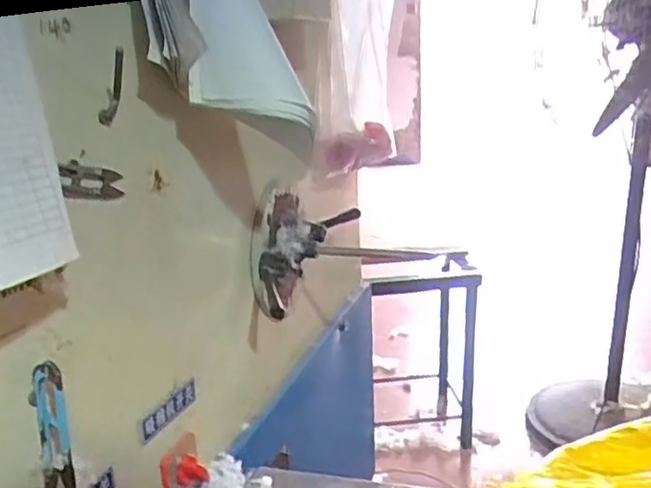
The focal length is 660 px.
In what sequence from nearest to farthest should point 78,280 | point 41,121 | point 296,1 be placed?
point 41,121 < point 78,280 < point 296,1

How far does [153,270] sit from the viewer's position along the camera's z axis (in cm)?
63.8

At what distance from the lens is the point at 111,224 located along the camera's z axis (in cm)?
57.9

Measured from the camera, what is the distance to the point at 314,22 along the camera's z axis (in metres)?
0.743

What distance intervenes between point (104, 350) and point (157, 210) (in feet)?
0.455

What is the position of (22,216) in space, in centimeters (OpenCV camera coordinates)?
(-19.0, -1.8, 41.5)

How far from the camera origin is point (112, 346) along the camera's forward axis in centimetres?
59.8

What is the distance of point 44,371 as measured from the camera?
49.0 cm

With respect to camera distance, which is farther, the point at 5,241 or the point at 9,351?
the point at 9,351

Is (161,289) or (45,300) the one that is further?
(161,289)

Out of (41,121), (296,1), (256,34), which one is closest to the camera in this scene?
(41,121)

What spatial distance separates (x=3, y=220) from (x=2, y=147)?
46 millimetres

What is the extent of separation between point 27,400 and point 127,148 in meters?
0.222

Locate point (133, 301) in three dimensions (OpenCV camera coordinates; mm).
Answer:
(-181, 54, 622)

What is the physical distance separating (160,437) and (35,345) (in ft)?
0.706

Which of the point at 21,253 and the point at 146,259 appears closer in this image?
the point at 21,253

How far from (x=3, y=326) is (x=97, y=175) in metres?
0.144

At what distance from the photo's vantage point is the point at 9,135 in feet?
1.350

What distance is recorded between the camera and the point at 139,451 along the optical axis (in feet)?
2.086

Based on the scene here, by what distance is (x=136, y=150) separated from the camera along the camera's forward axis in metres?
0.584

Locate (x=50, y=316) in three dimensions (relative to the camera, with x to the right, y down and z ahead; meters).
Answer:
(-0.207, 0.055, 0.498)

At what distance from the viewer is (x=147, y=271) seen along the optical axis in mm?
629
